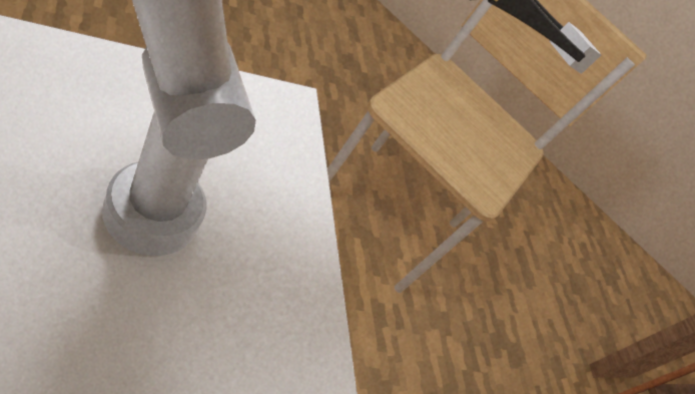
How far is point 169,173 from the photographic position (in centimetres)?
49.7

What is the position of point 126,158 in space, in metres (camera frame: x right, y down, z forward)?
(-0.222, -0.038, 0.616)

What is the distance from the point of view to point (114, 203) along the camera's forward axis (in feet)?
1.789

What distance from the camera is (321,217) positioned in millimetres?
683

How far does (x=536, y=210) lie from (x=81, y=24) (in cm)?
171.3

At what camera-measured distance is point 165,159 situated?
0.484 m

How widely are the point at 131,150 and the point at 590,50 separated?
470 millimetres

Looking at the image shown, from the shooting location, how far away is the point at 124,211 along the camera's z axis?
1.788 ft

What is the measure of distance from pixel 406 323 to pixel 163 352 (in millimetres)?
1299

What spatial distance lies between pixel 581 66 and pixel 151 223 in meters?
0.439

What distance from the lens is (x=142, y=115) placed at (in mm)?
653

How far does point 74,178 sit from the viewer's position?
1.903 feet

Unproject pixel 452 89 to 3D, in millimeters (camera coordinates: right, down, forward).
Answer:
(300, -306, 1698)

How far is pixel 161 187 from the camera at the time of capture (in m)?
0.513

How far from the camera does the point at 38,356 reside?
19.12 inches

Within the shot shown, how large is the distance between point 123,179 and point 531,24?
1.322ft

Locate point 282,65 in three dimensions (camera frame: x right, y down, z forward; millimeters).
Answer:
(-228, -466, 2137)

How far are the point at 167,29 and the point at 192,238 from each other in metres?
0.267
